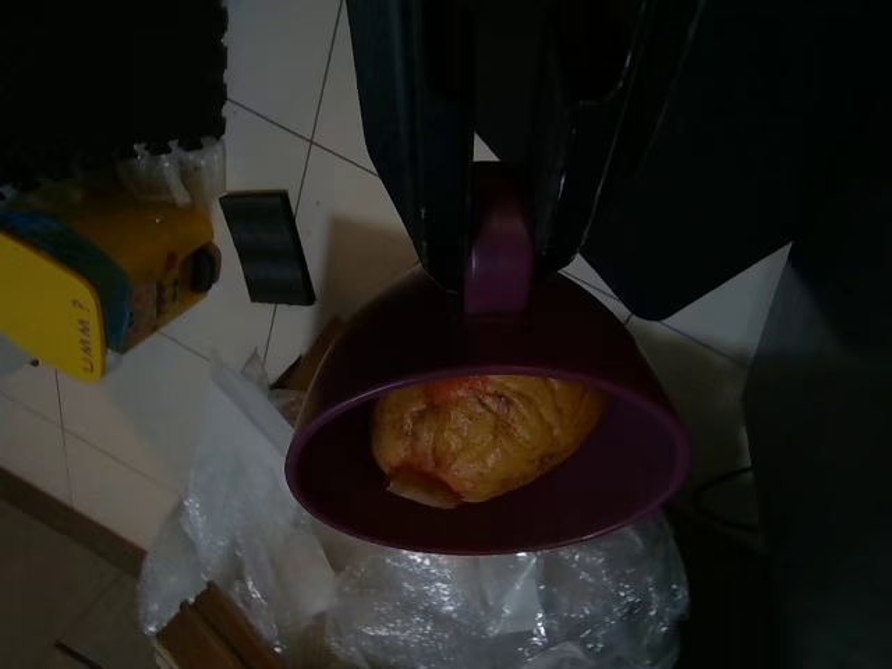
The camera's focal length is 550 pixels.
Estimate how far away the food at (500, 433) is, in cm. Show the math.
Actual size ≈ 6.6 cm
Edges: (375, 456), (600, 416)
Size in the image = √((600 - 375)² + (456 - 416)²) = 229 px
Depth = focal length × actual size / size in the image = 550 × 6.6 / 229 = 15.9 cm
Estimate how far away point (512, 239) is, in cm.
8.5
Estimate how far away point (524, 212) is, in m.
0.085
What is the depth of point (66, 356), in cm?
94.5
